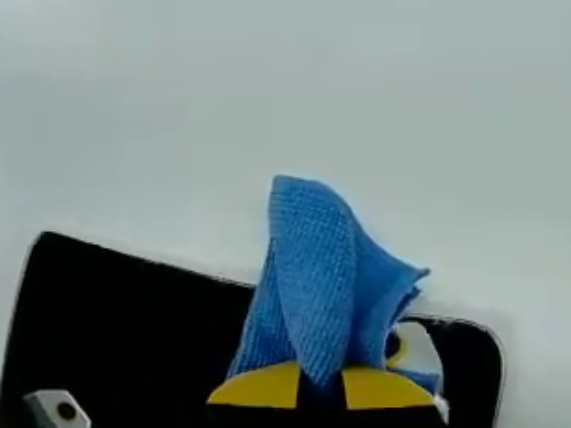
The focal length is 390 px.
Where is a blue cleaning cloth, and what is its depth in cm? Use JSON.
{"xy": [334, 295], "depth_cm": 10.9}
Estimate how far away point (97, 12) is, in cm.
26.1
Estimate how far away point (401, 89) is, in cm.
17.3
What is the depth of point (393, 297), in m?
0.11
